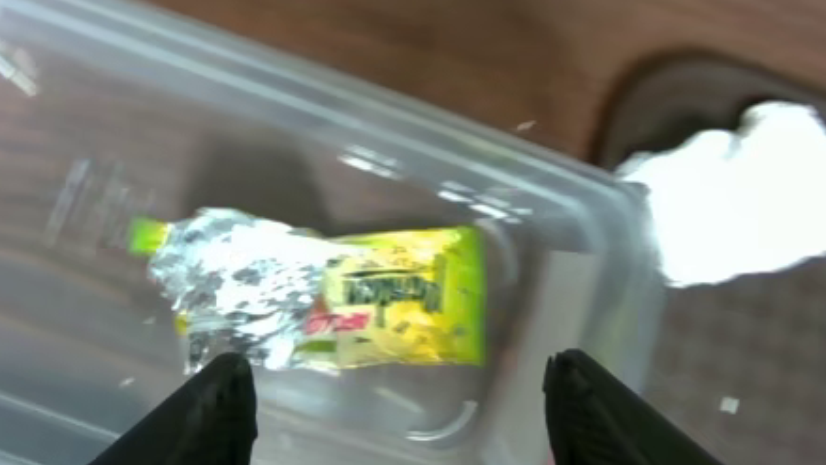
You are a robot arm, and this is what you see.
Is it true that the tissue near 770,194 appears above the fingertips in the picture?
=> Yes.
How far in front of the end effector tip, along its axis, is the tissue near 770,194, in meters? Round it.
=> About 0.16 meters.
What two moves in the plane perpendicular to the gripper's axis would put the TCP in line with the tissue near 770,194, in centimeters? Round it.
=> Right 16 centimeters, down 6 centimeters.
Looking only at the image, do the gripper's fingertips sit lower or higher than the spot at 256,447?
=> Higher.
